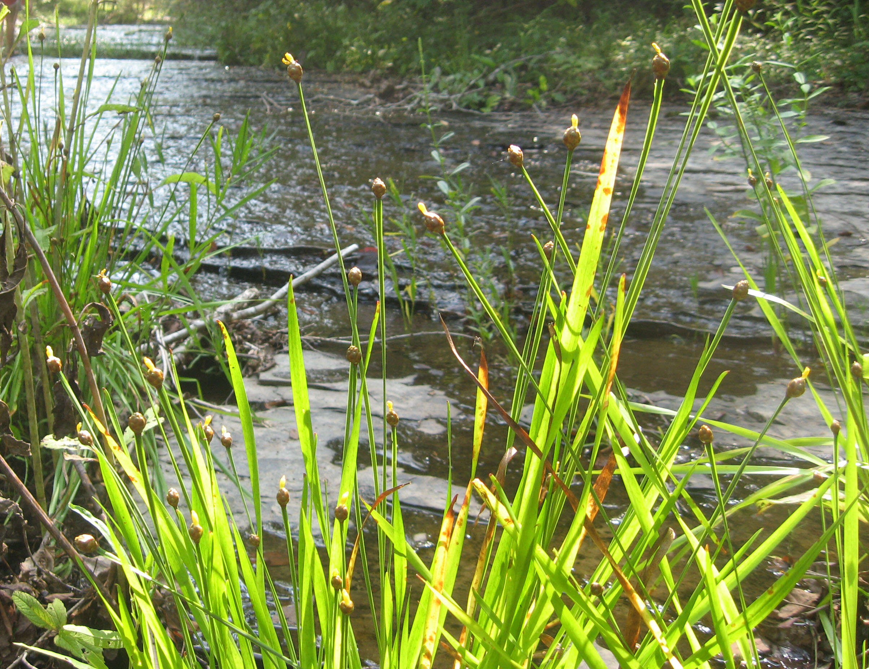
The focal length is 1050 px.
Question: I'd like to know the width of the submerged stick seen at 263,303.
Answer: 0.02 metres.

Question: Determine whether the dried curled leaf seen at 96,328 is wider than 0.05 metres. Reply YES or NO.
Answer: NO.

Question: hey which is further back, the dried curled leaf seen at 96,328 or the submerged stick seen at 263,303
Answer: The submerged stick.

